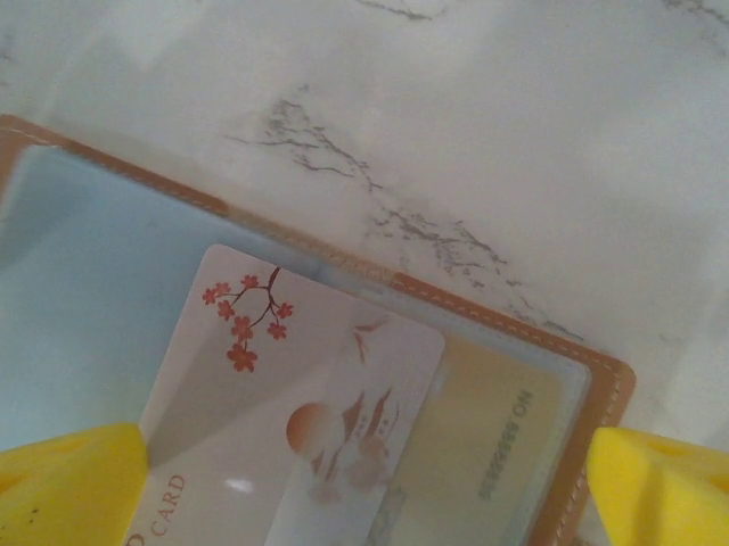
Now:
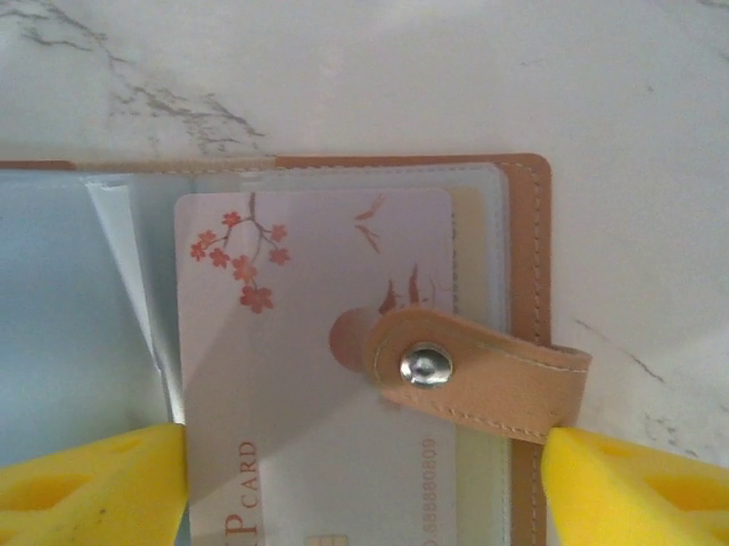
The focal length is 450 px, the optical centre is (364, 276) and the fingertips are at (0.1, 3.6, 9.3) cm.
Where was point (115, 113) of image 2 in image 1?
[370, 233]
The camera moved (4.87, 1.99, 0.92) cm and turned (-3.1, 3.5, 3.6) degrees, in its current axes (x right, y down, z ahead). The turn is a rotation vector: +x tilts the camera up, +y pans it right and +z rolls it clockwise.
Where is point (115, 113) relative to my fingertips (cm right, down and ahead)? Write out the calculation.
Same point in image 1: (370, 233)
Lens distortion: small
Corrected for the turn = (370, 233) rotated by (3.1, -3.5, -3.6) degrees = (339, 209)
Shift in x = 339 - 115 = 224 px
Pixels from centre = 339 - 364 = -25 px
Depth = (focal length * move right - pixels from centre * move ahead) / shift = (450 * 4.87 - (-25) * 0.92) / 224 = (2191.5 - (-23)) / 224 = 2214.5 / 224 = 9.9 cm
Right of the camera = (x - centre x) * depth / focal length = (115 - 364) * 9.9 / 450 = -5.5 cm
Down from the camera = (y - centre y) * depth / focal length = (113 - 276) * 9.9 / 450 = -3.6 cm
Offset = (right, down, depth) - fingertips = (-5.5, -3.6, 9.9) - (0.1, 3.6, 9.3) = (-5.6, -7.2, 0.6) cm
Between the fingers? no
